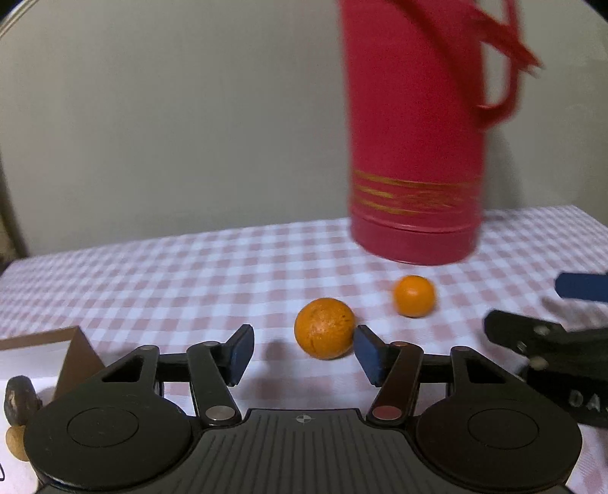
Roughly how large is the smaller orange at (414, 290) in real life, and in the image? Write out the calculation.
Physical size ≈ 3.0 cm
Opposite edges: (414, 275), (414, 318)
Size in the image = 318 − 275 = 43 px
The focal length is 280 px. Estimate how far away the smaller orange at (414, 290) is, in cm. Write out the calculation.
Distance = focal length × physical size ÷ size in the image = 280 × 3.0 ÷ 43 = 19.5 cm
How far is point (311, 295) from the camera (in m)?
0.227
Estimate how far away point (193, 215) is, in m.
0.390
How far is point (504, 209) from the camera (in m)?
0.343
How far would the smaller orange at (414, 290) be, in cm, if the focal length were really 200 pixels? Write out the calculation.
Distance = focal length × physical size ÷ size in the image = 200 × 3.0 ÷ 43 = 14.0 cm
